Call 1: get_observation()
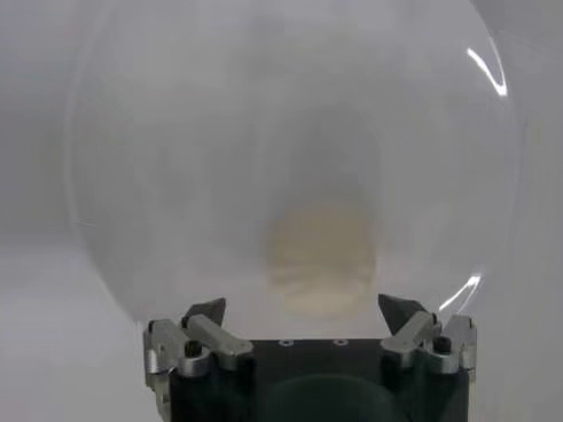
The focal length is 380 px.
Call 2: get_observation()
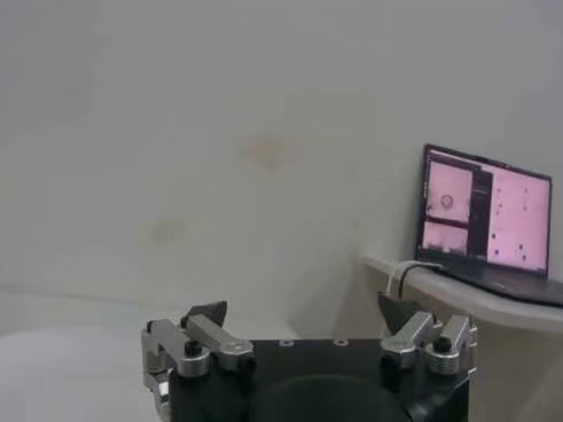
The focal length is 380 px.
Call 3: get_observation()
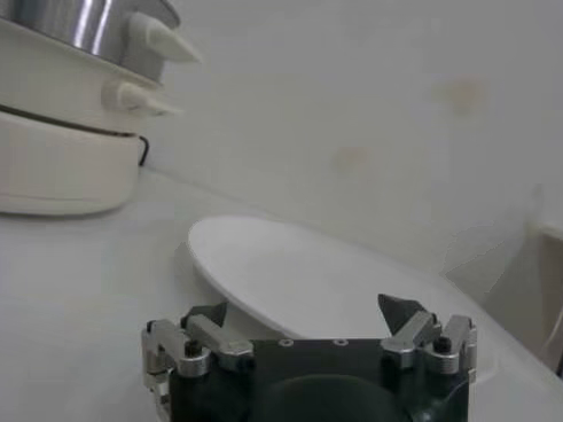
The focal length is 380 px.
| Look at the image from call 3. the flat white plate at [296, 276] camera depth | 41 centimeters. |
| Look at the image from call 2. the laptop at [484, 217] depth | 84 centimeters. |
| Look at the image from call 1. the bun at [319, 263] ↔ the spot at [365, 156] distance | 8 centimeters. |
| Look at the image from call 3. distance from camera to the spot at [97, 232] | 36 centimeters. |
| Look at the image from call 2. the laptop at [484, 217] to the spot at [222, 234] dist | 58 centimeters. |
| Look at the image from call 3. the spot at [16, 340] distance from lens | 19 centimeters. |
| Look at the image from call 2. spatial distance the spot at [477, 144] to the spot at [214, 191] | 61 centimeters. |
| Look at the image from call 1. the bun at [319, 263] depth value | 27 centimeters. |
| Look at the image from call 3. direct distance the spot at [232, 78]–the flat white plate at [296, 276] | 43 centimeters. |
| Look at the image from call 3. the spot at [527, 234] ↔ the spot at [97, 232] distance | 75 centimeters. |
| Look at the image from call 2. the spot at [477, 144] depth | 87 centimeters. |
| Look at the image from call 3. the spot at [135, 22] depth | 33 centimeters. |
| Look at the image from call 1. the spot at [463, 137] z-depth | 28 centimeters. |
